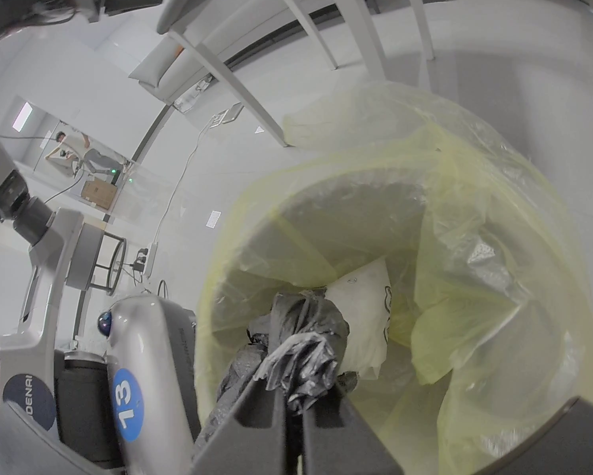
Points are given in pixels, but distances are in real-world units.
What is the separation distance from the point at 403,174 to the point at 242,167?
2.115ft

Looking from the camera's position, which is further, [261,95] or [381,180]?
[261,95]

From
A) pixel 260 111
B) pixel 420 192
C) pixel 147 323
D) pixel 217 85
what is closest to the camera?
pixel 420 192

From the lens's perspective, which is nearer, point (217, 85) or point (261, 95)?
point (261, 95)

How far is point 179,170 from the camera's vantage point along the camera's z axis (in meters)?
1.07

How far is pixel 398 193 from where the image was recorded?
0.380 ft

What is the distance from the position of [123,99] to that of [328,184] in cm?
412.0

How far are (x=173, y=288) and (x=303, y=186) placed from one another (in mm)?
735

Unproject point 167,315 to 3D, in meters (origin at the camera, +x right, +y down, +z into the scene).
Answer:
(-0.188, 0.112, 0.255)

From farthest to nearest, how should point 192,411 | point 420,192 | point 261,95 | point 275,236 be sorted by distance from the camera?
point 261,95 > point 192,411 > point 275,236 > point 420,192

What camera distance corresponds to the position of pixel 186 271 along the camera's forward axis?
65.3cm

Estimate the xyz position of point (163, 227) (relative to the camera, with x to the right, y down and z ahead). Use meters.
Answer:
(-0.662, -0.054, 0.912)

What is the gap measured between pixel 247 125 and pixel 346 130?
48.5 cm

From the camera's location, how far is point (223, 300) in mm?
152

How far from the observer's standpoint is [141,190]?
5.171 ft

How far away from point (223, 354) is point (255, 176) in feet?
1.86

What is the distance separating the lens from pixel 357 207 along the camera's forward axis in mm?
134

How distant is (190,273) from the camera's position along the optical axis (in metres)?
0.63

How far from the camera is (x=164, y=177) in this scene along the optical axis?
48.43 inches

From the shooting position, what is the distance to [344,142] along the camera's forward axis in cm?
45.8

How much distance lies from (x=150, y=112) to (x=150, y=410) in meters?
4.08

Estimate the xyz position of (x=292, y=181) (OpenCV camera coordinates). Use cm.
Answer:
(-0.3, -4.1, 14.9)

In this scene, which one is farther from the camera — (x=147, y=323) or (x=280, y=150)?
(x=280, y=150)
